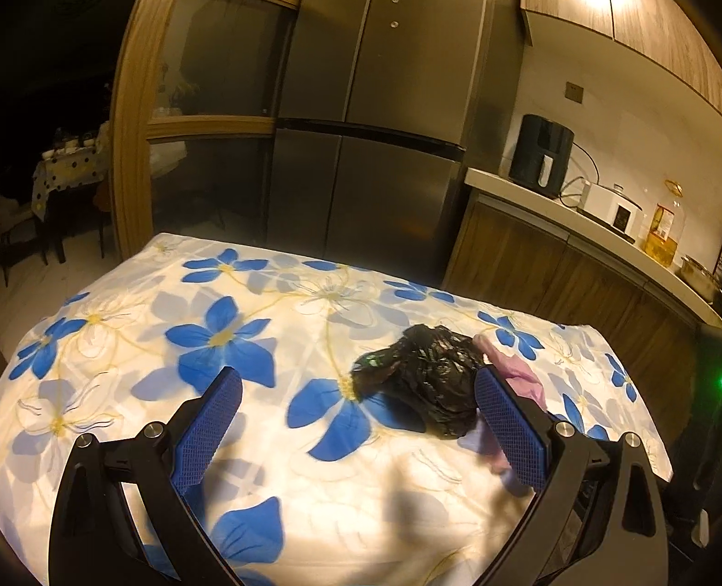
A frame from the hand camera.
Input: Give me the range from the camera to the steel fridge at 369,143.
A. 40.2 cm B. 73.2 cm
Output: B
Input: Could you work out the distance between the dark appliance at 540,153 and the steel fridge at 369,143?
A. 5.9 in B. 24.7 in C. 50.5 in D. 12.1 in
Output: B
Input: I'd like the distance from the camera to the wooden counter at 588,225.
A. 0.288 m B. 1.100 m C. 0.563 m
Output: C
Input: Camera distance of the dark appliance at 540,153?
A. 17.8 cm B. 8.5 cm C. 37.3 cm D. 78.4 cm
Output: D
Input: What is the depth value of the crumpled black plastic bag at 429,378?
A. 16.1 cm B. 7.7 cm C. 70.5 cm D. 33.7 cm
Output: A
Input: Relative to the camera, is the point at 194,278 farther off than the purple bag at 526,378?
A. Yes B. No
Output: A
